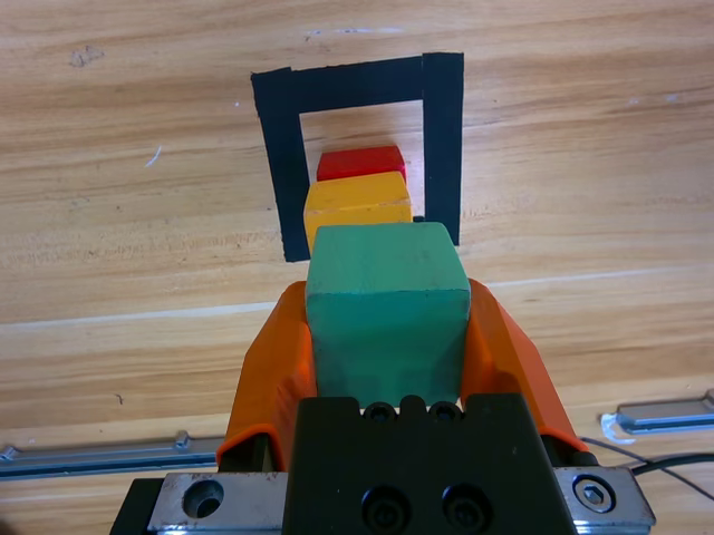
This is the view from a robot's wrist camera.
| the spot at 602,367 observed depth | 30.2 centimeters |
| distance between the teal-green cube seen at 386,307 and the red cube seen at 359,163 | 11.3 centimeters |
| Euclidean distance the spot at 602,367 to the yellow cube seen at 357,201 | 23.8 centimeters |
